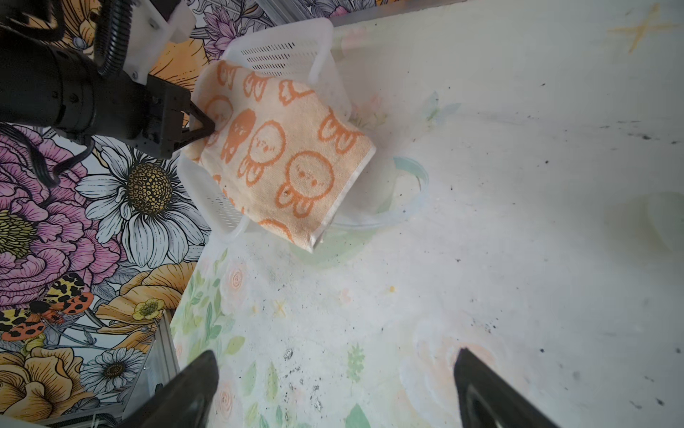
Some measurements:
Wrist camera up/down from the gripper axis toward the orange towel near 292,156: Up
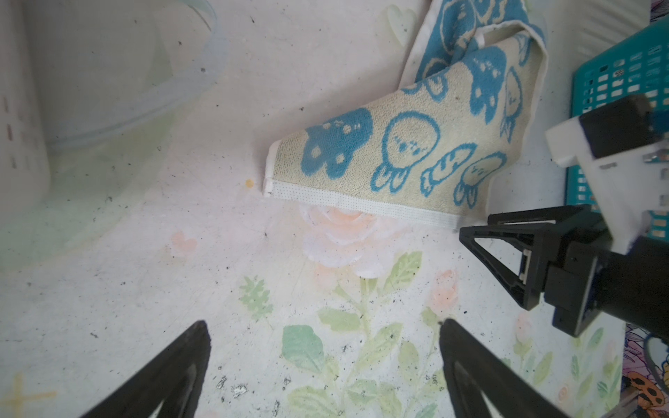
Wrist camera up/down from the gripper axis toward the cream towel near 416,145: Up
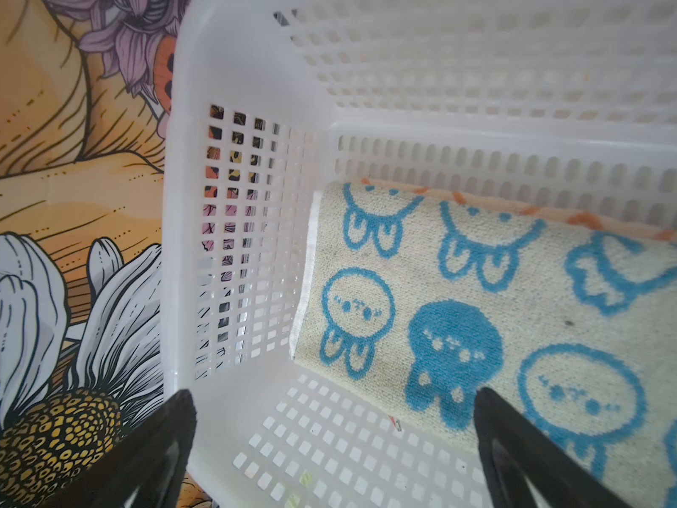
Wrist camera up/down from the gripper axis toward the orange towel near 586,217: Up
